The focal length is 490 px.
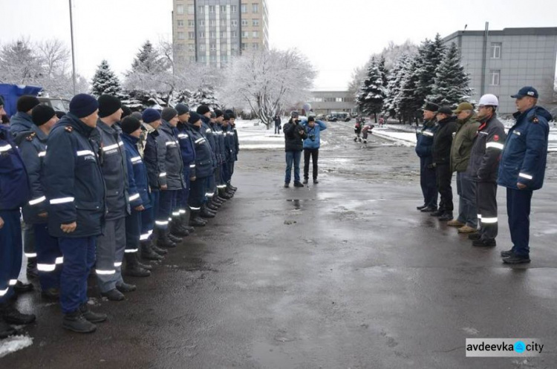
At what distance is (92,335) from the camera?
4219 millimetres

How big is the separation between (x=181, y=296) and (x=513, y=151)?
439cm

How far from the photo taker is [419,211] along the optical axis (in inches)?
376

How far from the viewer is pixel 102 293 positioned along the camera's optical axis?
16.9 ft

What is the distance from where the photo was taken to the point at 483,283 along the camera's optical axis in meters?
5.50

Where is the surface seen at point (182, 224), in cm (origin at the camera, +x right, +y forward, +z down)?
(-156, 790, 65)

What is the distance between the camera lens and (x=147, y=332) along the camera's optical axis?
426 cm

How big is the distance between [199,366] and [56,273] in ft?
7.60

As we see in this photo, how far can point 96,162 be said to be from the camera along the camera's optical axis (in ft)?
14.7

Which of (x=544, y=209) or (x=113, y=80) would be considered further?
(x=113, y=80)

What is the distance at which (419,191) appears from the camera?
12.2m

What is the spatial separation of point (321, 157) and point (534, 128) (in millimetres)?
16838

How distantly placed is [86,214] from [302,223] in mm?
4715

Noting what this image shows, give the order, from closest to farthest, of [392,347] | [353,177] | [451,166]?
[392,347] → [451,166] → [353,177]

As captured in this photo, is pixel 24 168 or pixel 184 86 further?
pixel 184 86

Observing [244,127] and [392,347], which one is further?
[244,127]

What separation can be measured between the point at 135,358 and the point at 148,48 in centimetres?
6057

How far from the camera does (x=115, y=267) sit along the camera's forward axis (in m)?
5.15

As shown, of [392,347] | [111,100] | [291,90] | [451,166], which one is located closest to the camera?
[392,347]

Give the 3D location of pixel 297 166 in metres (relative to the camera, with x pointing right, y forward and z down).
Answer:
(0.50, 12.84, -0.47)

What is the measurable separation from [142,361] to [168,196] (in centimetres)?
353

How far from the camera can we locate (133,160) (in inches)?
223

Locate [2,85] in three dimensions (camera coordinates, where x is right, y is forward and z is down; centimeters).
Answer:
(-987, 1748, -356)
